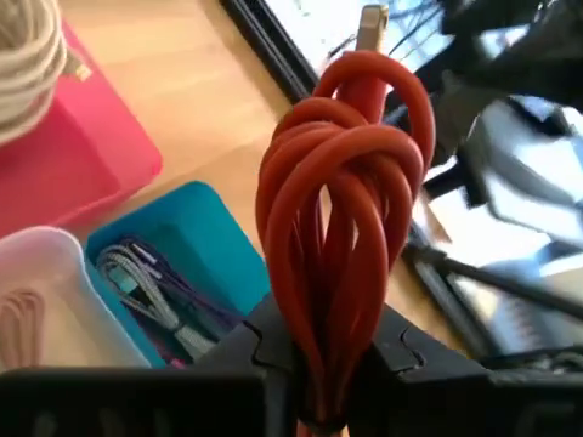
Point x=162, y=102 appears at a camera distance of 0.432 metres.
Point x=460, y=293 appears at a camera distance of 0.629 metres.
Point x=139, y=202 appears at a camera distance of 0.367 metres.
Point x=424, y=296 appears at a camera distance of 0.601 metres.
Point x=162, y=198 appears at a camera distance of 0.316 metres.
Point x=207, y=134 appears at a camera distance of 0.455 metres.
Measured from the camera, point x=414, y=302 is 0.579 metres away.
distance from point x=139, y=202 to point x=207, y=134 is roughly 0.129 metres
